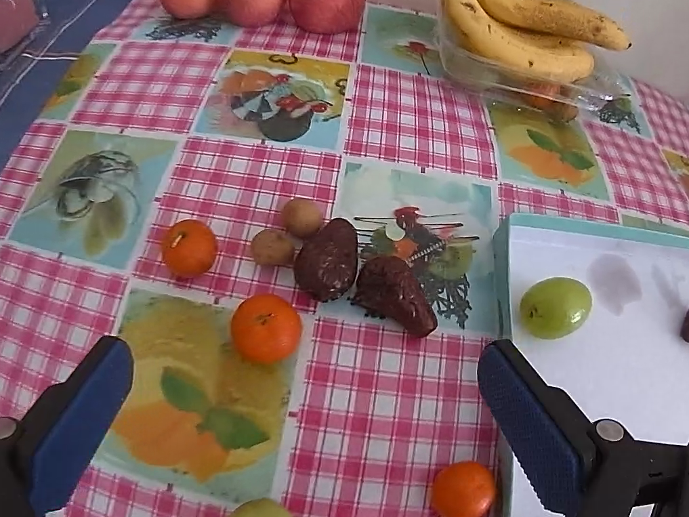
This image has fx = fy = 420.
In a frame centered on the dark brown fruit located at column 387, row 289 with image x pointing right, is the x coordinate of the green fruit located at column 556, row 307 negative or positive?
A) negative B) positive
B) positive
If the camera swivels sideways, in which direction, left or right, does the green fruit located at column 556, row 307 get centred before it is lost?
A) right B) left
A) right
